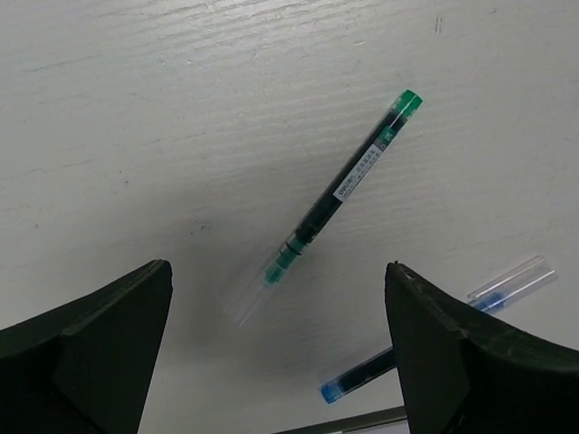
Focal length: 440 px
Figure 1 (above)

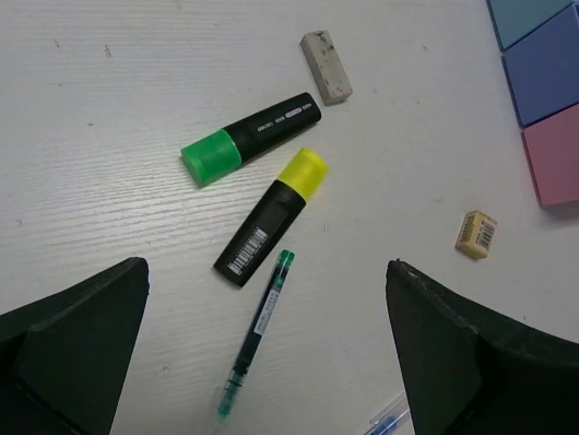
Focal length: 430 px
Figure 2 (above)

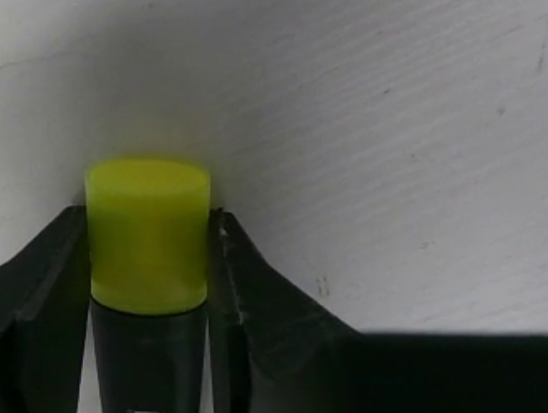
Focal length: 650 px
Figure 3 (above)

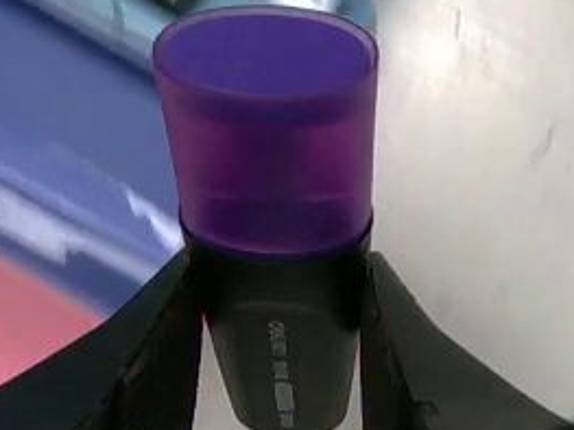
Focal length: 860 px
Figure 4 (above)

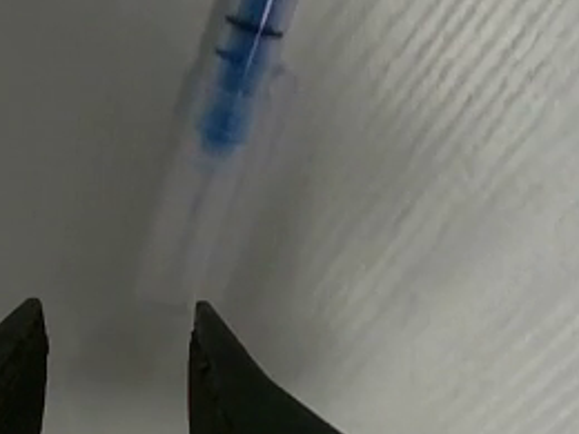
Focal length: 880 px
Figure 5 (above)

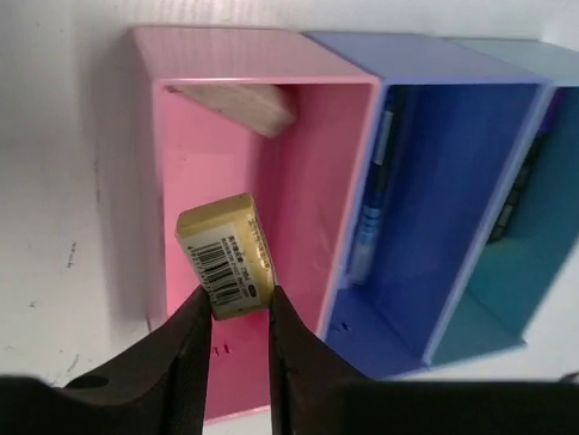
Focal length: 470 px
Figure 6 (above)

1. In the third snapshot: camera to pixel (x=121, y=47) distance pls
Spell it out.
Twelve centimetres
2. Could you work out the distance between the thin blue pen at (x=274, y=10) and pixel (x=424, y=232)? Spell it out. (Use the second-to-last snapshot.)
Five centimetres
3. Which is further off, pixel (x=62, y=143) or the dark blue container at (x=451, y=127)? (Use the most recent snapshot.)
The dark blue container at (x=451, y=127)
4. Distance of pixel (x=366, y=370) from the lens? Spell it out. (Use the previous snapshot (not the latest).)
Sixteen centimetres
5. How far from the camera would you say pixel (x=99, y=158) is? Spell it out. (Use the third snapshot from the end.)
Thirty-two centimetres
